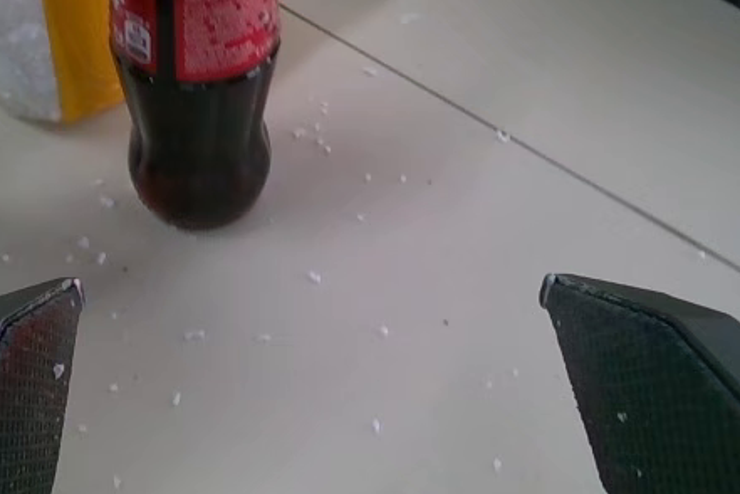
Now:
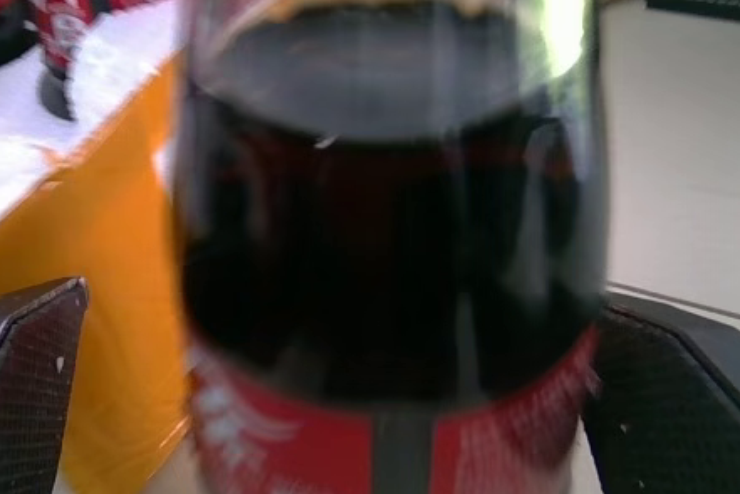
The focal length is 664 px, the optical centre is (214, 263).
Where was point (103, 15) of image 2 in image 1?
out of view
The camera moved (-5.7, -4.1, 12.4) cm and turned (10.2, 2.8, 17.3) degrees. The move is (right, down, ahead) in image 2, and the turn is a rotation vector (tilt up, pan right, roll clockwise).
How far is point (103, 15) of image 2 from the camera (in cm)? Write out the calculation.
Same point in image 1: out of view, so can't triangulate
Estimated depth ≈ 16.5 cm
